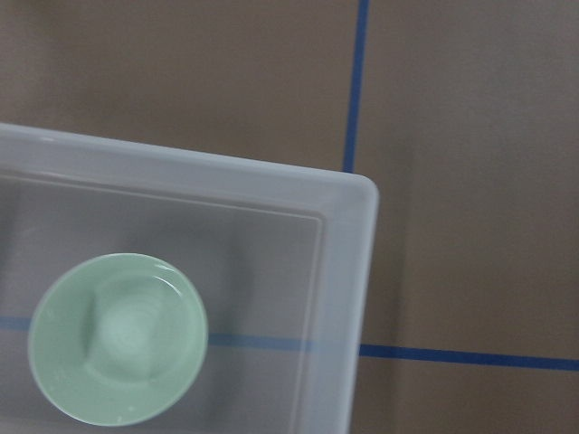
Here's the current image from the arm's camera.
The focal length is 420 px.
### Please report the distance between the lens and pixel (x=276, y=234). Use a full sentence.
From the lens, pixel (x=276, y=234) is about 36.6 centimetres away.

### camera to pixel (x=264, y=209) distance pls
Use a full sentence.
In this image, the depth of pixel (x=264, y=209) is roughly 36.7 centimetres.

### Give the depth of pixel (x=103, y=335) relative to the camera. Use a full sentence.
From the lens, pixel (x=103, y=335) is about 33.9 centimetres away.

### I need to know: is pixel (x=128, y=33) over 90 centimetres from the camera?
No.

### Pixel (x=382, y=372) is less than 20 centimetres from camera, true?
No.

### the depth at pixel (x=450, y=39)? Use a full sentence.
Measured from the camera, pixel (x=450, y=39) is 41.8 centimetres away.

